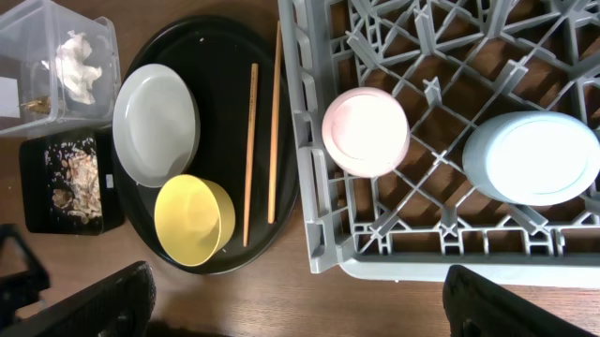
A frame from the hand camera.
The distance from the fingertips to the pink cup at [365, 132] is 0.135 m.
